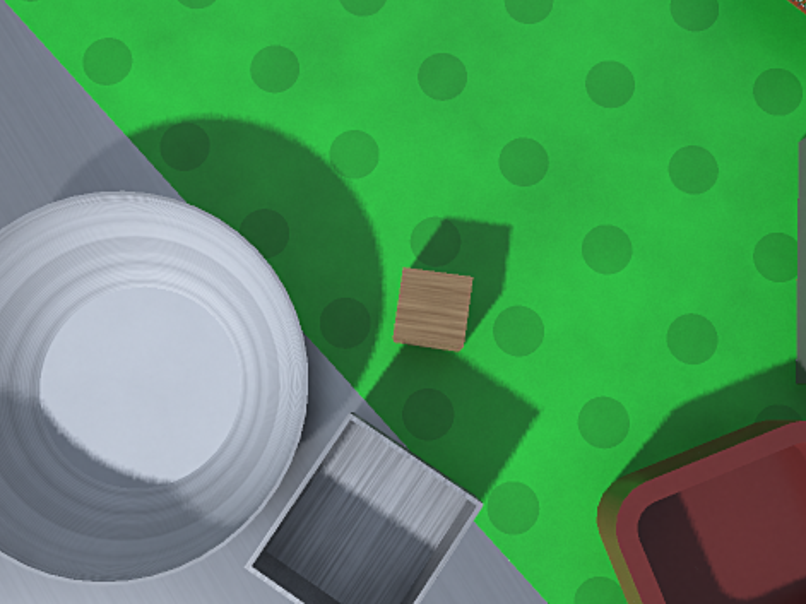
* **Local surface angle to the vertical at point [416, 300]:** 90 degrees
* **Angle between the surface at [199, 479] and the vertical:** 51 degrees
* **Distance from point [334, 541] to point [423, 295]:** 0.102m
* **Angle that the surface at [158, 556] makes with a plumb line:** 31 degrees
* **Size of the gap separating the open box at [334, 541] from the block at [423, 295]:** 0.032m
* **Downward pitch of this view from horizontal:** 83 degrees
